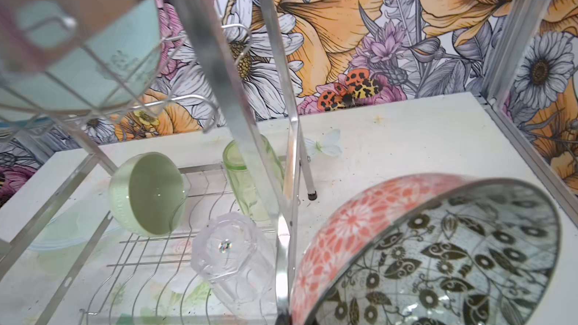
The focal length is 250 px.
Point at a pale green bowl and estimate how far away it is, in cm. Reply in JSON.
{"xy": [150, 188], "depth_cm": 37.4}
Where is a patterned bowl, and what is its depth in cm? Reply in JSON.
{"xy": [431, 296], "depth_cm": 14.2}
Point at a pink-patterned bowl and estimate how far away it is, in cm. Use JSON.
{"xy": [338, 235], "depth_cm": 8.1}
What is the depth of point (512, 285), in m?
0.12
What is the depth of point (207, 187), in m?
0.50
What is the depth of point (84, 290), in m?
0.40
